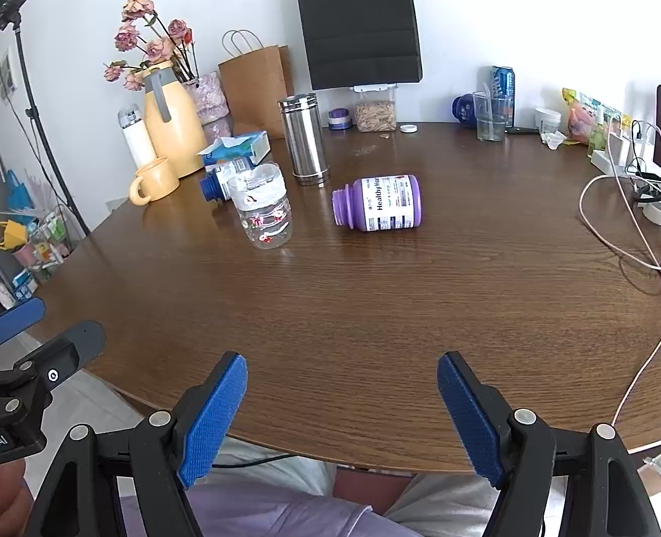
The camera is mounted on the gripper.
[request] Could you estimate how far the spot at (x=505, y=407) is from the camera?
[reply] 0.070 m
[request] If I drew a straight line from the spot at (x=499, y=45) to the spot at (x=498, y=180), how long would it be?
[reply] 0.442 m
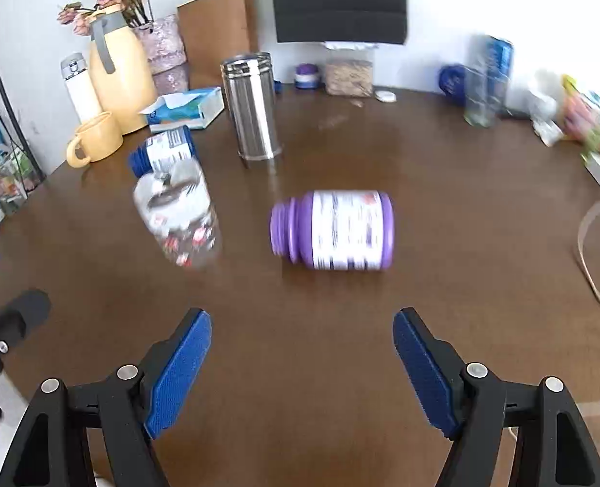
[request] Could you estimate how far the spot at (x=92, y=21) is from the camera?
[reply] 0.360 m
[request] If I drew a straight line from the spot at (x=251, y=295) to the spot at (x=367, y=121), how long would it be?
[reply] 0.365 m
